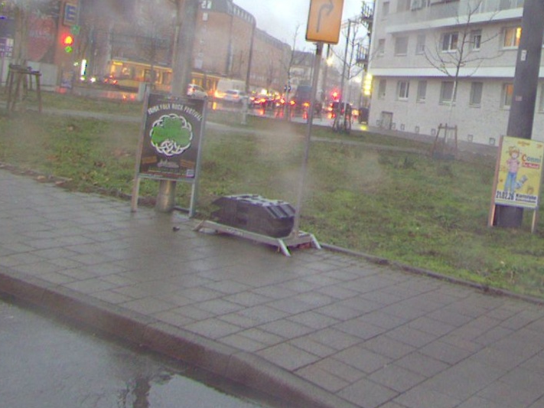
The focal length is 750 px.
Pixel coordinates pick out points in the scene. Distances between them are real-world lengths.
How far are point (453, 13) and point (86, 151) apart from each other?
35353 mm

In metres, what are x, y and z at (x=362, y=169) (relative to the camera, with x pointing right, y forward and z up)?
(1.92, 15.97, 0.70)

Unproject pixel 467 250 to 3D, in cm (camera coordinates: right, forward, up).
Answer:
(216, 820, -51)

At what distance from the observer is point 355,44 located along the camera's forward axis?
6946 millimetres

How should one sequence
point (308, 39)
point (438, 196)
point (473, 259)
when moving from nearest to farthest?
point (308, 39), point (473, 259), point (438, 196)

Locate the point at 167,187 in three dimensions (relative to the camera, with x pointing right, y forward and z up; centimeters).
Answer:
(-111, 862, 18)

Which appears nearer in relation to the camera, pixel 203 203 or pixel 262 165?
pixel 203 203

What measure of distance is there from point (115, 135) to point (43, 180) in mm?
8006

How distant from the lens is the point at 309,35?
6799 mm

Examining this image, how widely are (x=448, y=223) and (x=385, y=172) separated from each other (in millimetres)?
5977

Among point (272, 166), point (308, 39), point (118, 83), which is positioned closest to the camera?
point (308, 39)

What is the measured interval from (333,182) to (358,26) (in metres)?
6.71

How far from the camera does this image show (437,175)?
16.7 metres

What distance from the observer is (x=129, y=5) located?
139 ft

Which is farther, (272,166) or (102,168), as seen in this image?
(272,166)

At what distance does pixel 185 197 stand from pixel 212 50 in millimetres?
3117

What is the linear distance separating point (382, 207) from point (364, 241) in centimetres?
268

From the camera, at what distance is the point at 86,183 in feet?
32.4

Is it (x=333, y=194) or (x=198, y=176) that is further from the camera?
(x=333, y=194)

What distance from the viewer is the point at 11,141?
1366cm

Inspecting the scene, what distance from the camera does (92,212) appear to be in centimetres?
839

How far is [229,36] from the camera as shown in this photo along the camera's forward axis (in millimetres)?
7125

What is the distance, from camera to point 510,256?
8264 millimetres
